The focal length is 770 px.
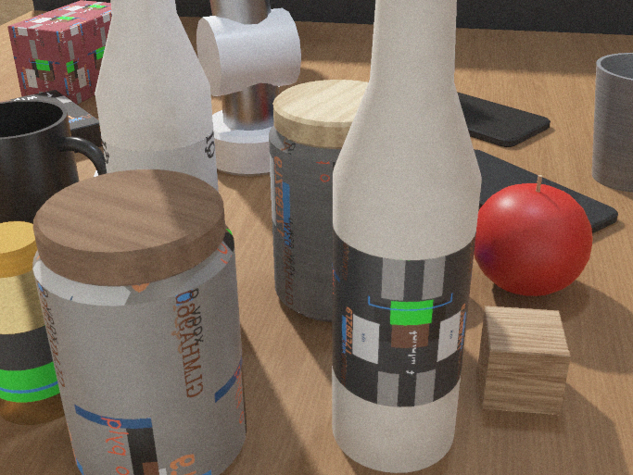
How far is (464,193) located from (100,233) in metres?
0.14

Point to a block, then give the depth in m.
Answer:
(523, 360), 0.374 m

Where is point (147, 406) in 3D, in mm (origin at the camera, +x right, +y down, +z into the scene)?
(-68, 68, 311)

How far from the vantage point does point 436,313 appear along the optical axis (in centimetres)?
31.5

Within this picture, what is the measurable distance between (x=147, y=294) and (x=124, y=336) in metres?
0.02

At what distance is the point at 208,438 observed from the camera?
1.096 ft

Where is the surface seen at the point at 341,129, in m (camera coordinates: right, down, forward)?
(0.013, -0.055, 0.393)

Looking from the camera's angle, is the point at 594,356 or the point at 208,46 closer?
the point at 594,356

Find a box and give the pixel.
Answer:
[62,49]

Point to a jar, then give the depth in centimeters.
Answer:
(144,329), 29.2 centimeters

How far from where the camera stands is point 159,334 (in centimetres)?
29.6

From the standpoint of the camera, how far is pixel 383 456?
0.35 m

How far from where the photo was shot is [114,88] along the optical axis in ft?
1.26

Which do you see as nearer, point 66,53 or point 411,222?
point 411,222

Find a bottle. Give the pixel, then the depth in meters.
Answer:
[404, 227], 0.292 meters

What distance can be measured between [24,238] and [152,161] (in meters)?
0.07

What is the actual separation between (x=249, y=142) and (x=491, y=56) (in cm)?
42.1

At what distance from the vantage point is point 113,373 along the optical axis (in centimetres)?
30.2

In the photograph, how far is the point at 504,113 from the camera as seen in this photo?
73.0cm

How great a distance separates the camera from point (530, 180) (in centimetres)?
60.4

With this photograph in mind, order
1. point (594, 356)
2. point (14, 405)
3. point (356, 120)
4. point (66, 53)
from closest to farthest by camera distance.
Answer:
point (356, 120), point (14, 405), point (594, 356), point (66, 53)
